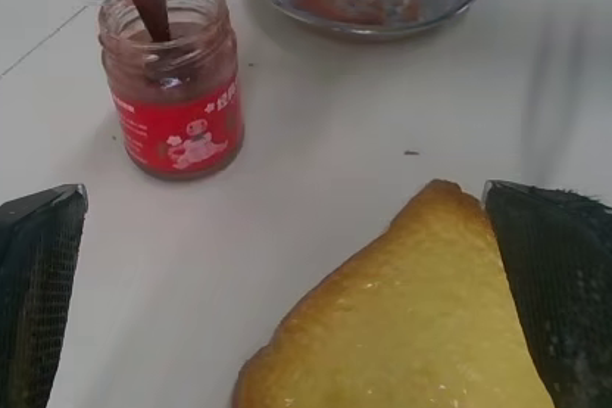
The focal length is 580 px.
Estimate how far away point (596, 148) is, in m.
0.27
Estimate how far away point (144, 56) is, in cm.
21.5
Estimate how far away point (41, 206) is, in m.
0.08
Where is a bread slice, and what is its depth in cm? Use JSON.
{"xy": [393, 389], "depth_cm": 18.1}
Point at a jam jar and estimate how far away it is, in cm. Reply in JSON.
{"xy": [174, 89], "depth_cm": 22.5}
